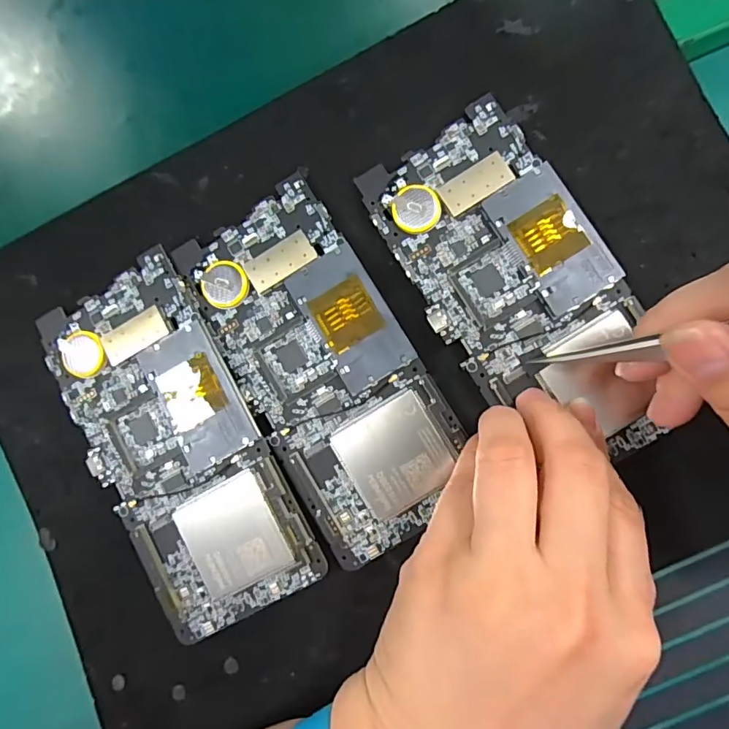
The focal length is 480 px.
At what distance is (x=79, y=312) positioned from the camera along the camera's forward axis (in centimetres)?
21.3

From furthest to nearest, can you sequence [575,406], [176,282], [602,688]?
1. [176,282]
2. [575,406]
3. [602,688]

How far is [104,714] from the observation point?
0.205 meters

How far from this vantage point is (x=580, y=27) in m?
0.207

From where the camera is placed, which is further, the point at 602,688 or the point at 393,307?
the point at 393,307

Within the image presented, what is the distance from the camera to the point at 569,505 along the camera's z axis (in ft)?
0.468

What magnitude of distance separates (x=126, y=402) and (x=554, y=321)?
0.611ft

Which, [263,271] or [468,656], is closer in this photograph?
[468,656]

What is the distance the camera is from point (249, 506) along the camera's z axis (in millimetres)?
200

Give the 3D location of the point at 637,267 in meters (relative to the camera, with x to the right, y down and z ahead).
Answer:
(0.116, -0.041, 0.204)

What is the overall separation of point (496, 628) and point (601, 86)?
216 millimetres

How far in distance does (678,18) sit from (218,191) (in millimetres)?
225

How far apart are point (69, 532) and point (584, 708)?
209mm

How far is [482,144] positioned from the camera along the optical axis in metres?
0.205

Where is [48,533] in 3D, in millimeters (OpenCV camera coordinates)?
(-143, 76, 217)

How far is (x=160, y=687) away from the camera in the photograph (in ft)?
0.673

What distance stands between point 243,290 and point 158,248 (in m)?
0.043

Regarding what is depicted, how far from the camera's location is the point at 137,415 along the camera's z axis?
20.9 centimetres

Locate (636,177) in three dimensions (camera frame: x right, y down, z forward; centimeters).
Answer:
(11.7, -8.0, 20.6)

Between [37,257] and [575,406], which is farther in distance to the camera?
[37,257]

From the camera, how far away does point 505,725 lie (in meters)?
0.131

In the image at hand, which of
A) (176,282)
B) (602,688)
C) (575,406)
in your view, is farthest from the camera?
(176,282)

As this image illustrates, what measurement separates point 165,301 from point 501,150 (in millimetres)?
158
